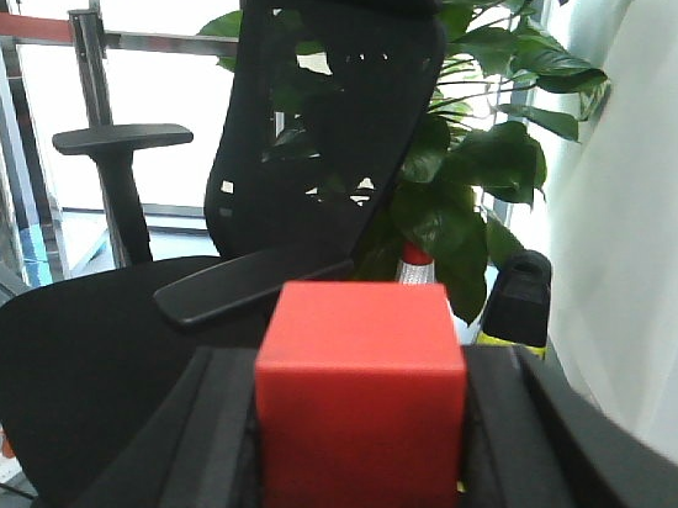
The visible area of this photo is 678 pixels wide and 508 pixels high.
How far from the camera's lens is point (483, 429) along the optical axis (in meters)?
0.082

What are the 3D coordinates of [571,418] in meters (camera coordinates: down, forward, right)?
(0.021, 0.079, 0.030)

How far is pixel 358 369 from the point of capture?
0.280ft

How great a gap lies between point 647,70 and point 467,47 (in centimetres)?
34.0

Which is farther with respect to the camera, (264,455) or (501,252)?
(501,252)

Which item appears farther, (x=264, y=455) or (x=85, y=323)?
(x=85, y=323)

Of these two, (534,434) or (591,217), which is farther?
(591,217)

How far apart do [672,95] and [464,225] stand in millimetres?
394

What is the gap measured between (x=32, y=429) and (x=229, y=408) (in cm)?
80.5

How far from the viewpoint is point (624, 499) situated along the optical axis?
0.064m

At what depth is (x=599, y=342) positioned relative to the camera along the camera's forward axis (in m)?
1.187

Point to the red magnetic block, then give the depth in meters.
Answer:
(360,408), 0.087 meters

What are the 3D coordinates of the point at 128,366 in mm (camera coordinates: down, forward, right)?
(158, 881, -294)

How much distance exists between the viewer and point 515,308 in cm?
96.9

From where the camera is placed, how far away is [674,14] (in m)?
1.000

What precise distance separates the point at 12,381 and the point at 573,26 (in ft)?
4.469

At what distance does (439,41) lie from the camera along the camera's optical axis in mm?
823

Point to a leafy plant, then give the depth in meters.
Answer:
(490, 155), 1.054 meters

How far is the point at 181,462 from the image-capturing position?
7.6 centimetres
